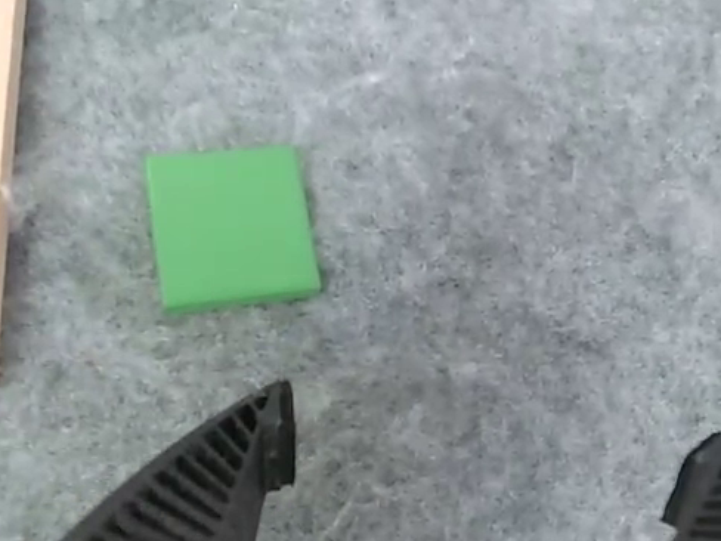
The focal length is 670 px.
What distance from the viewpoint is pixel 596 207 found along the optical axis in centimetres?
18.8

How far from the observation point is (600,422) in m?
0.171

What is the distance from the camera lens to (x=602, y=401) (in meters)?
0.173

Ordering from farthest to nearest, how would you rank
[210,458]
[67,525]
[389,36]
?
1. [389,36]
2. [67,525]
3. [210,458]

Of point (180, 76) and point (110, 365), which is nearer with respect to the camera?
point (110, 365)

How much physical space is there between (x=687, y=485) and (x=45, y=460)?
0.120m

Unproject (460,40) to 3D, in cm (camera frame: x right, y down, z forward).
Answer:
(2.7, -6.3, 19.0)

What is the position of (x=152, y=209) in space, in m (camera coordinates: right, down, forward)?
(-0.047, -0.014, 0.150)

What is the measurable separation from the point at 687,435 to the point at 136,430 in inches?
5.42

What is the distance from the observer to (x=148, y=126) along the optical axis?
16.2cm

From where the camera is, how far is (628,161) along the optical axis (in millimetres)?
195

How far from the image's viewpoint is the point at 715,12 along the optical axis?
8.50 inches

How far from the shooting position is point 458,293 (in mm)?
170

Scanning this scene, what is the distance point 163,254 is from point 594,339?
0.110 m

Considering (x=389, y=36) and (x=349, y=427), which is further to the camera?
(x=389, y=36)

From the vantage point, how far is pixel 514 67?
19.2cm

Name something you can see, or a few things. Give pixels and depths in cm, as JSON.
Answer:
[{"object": "green square", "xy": [231, 229], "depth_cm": 15.2}]

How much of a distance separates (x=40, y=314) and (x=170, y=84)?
0.210ft
